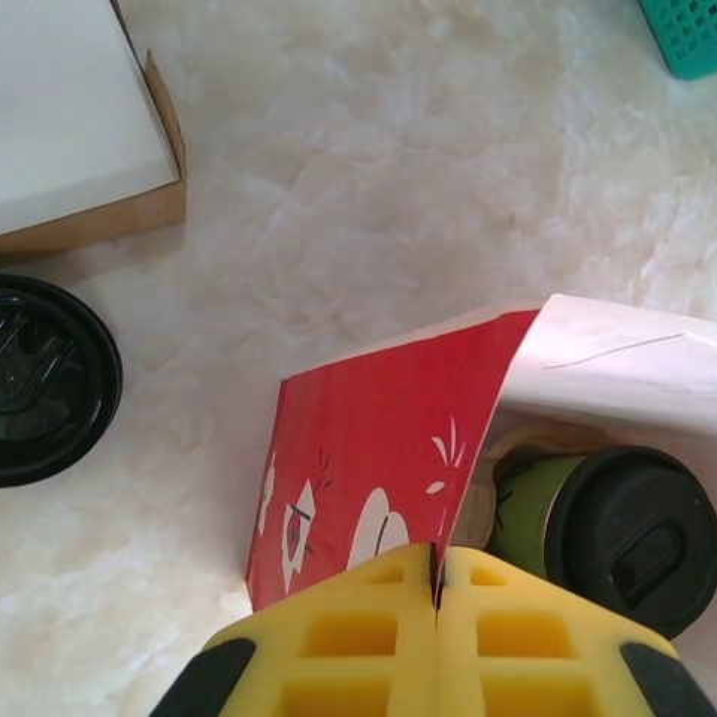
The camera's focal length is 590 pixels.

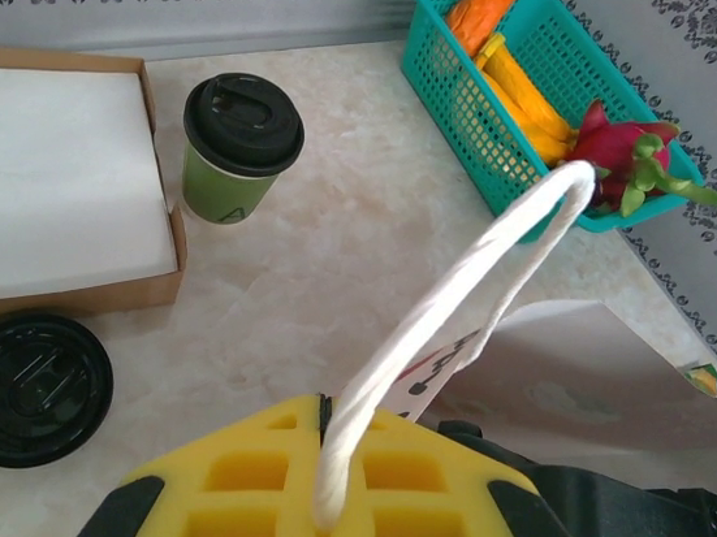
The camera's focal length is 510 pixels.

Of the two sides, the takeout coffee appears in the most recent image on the left.
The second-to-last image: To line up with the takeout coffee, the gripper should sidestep right.
